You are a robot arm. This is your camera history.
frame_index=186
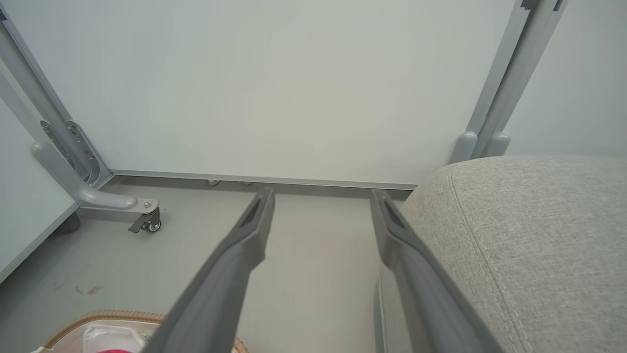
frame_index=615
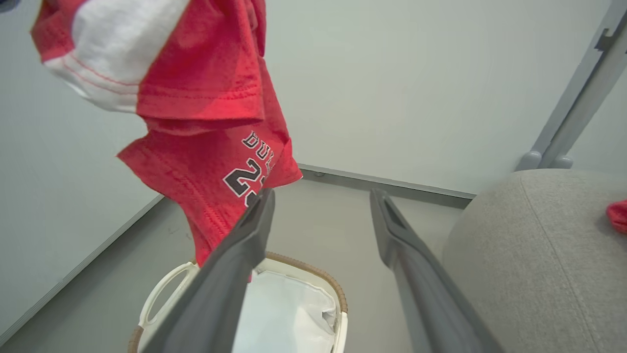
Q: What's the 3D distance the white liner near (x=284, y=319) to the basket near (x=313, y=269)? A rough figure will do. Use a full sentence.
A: A string stretched from the white liner near (x=284, y=319) to the basket near (x=313, y=269) would measure 5 in.
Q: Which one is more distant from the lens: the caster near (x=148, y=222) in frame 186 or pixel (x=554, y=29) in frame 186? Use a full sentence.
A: Comparing how far the caster near (x=148, y=222) in frame 186 and pixel (x=554, y=29) in frame 186 are from the camera, the farther is the caster near (x=148, y=222) in frame 186.
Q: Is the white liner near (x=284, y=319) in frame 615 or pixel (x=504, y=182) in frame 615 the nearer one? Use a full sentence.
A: Weighing the white liner near (x=284, y=319) in frame 615 against pixel (x=504, y=182) in frame 615 for camera distance, the nearer is pixel (x=504, y=182) in frame 615.
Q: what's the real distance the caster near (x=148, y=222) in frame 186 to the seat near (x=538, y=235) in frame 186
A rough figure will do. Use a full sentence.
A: The real-world distance between the caster near (x=148, y=222) in frame 186 and the seat near (x=538, y=235) in frame 186 is approximately 28 in.
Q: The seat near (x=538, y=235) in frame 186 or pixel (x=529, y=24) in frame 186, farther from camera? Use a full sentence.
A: Looking at the seat near (x=538, y=235) in frame 186 and pixel (x=529, y=24) in frame 186, the one further back is pixel (x=529, y=24) in frame 186.
